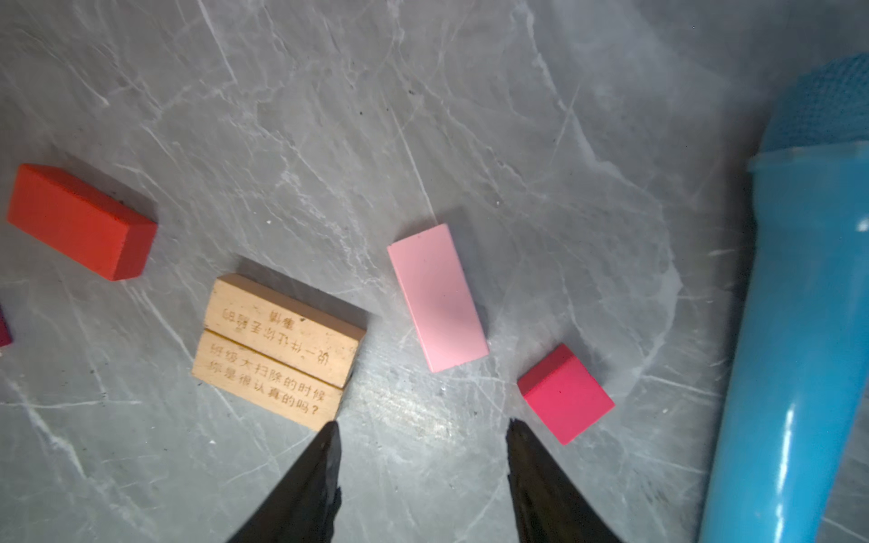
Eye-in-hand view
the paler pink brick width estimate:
3 centimetres
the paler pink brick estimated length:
6 centimetres
